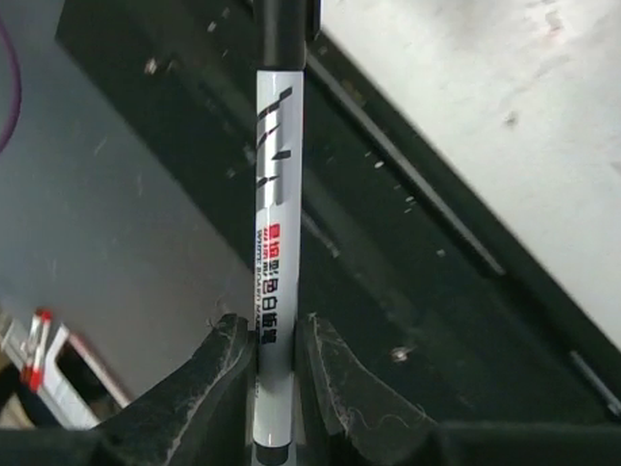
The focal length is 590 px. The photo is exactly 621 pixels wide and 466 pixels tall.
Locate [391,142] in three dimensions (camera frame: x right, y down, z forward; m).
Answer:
(0.042, -0.047, 0.311)

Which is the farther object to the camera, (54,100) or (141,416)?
(54,100)

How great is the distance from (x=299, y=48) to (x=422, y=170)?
190mm

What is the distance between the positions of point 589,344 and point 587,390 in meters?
0.028

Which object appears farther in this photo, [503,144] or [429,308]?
[429,308]

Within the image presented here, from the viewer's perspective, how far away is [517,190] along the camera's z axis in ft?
0.924

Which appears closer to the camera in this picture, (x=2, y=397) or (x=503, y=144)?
(x=503, y=144)

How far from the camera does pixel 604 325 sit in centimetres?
28.4

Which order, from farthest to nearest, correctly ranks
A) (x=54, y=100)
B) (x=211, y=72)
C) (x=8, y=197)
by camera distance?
(x=8, y=197)
(x=54, y=100)
(x=211, y=72)

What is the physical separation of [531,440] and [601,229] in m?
0.264

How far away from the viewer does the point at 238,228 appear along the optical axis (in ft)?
1.300

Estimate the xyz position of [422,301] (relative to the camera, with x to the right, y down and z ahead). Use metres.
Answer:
(0.064, 0.039, 0.337)

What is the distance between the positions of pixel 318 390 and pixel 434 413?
0.294 meters

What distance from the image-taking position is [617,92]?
0.798ft

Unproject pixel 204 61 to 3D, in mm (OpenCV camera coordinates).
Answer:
(-65, -104, 359)

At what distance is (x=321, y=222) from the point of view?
35.6cm

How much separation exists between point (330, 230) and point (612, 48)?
17.4cm

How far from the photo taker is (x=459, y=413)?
0.351 m

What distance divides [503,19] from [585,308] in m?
0.140

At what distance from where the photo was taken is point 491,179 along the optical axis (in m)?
0.287

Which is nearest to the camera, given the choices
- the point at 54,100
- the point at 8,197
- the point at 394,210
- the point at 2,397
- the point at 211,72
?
the point at 394,210

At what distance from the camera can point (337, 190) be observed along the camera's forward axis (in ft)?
1.119

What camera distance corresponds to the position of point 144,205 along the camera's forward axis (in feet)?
1.465
